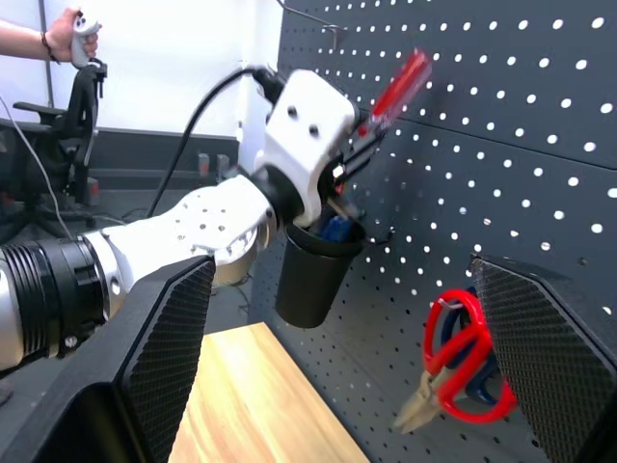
The Euclidean distance from the point at column 460, row 341 to the black cup seen at column 313, row 275 measures 138 millimetres.
The Euclidean distance from the point at column 593, row 342 to the point at column 483, row 360 measures 216 millimetres.
The Euclidean distance from the point at column 493, row 433 to the point at column 298, row 197 measures 237 millimetres.
The Euclidean distance from the point at column 502, row 231 to the point at column 364, row 271 measures 166 millimetres.
Comparing the point at column 593, row 342 and the black cup seen at column 313, row 275, the smaller distance from the camera belongs to the point at column 593, row 342.
Of the point at column 483, row 360 and the point at column 364, row 271, the one nearer the lens is the point at column 483, row 360.
